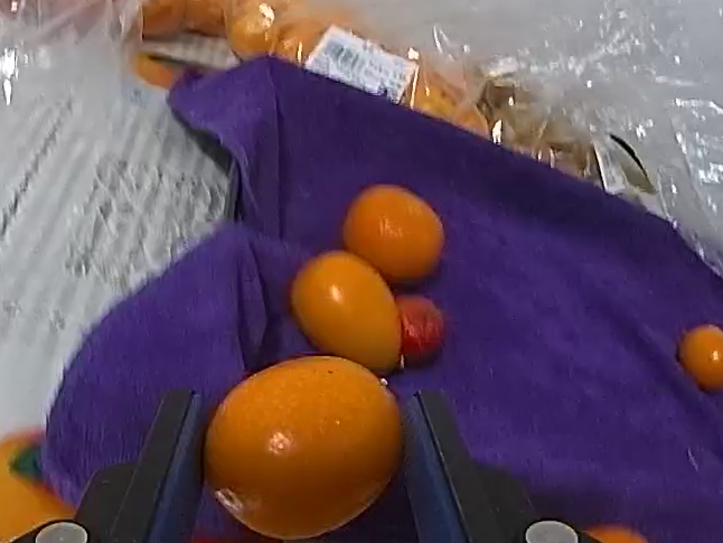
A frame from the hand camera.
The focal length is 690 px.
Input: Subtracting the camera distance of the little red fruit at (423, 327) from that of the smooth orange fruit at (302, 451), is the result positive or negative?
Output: negative
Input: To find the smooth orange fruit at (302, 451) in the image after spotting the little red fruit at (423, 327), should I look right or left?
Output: left
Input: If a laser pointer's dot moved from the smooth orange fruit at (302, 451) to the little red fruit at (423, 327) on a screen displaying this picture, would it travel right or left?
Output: right
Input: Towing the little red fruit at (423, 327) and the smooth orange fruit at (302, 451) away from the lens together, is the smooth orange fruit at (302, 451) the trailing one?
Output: yes
